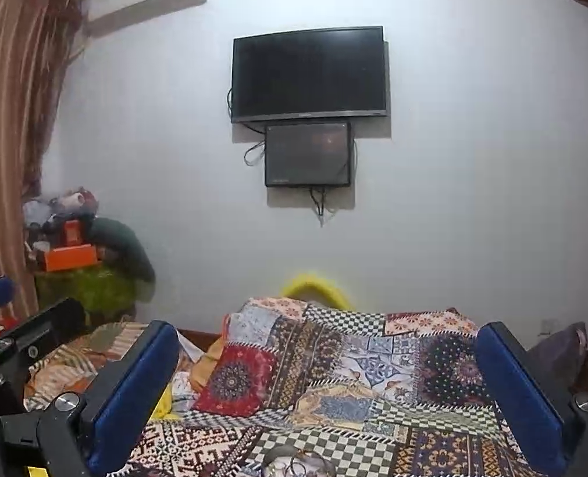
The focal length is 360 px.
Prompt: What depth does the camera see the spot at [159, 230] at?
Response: 1.90m

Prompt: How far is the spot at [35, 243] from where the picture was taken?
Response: 1.60m

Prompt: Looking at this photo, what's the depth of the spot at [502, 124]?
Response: 1.41m

